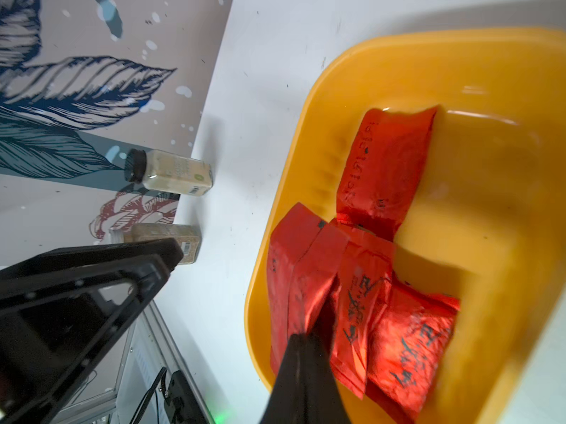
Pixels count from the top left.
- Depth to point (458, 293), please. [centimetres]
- 15.6 cm
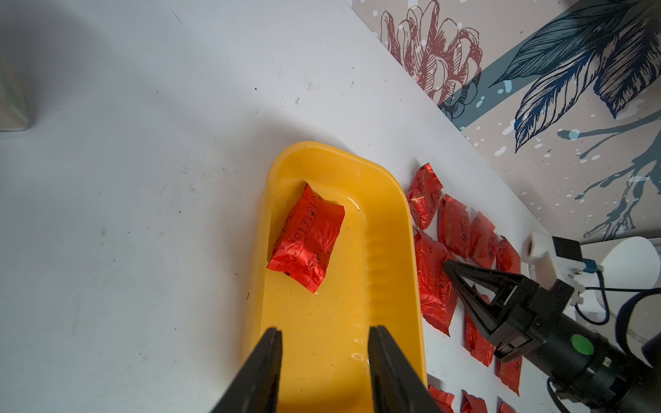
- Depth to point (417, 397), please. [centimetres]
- 6.2 cm
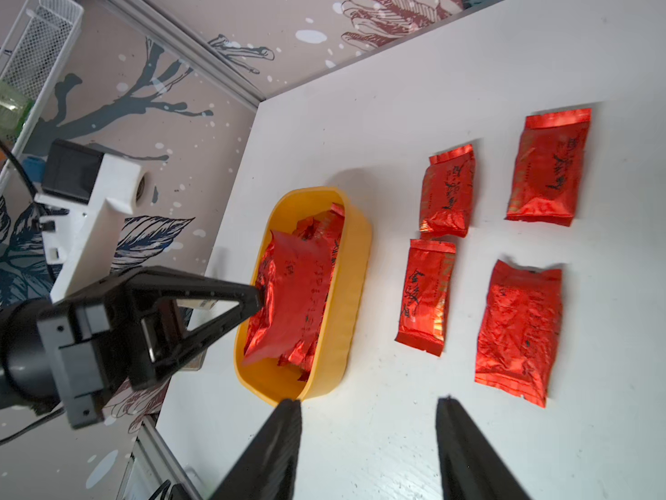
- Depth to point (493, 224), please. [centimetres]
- 29.2 cm
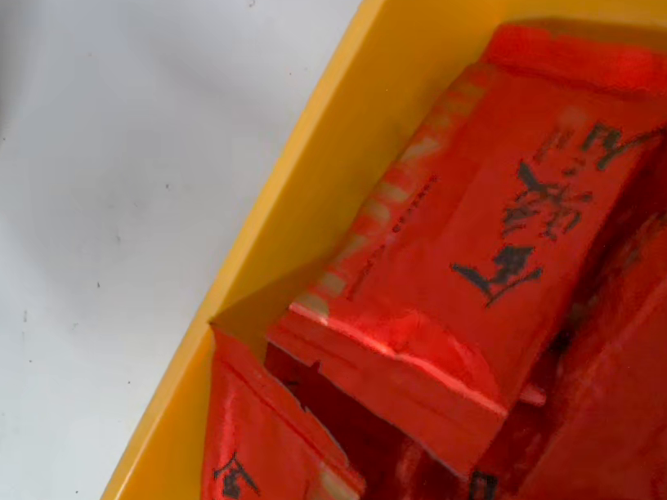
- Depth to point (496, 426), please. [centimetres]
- 10.8 cm
